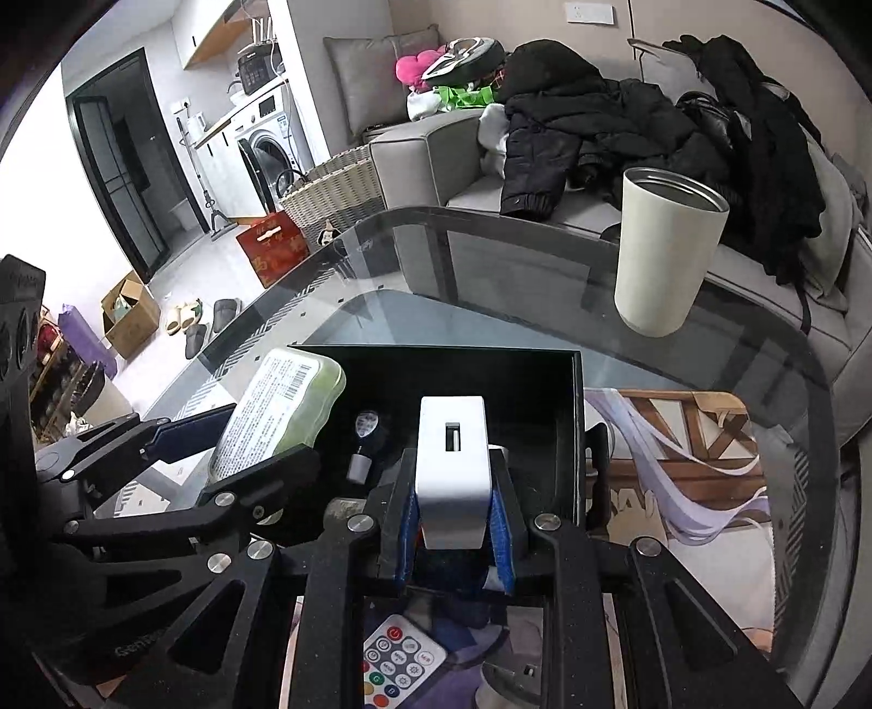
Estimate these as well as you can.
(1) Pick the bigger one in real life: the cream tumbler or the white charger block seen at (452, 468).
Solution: The cream tumbler.
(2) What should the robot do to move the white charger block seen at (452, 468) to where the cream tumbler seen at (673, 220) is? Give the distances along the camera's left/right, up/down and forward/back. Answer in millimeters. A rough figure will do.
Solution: Right by 141 millimetres, up by 129 millimetres, forward by 62 millimetres.
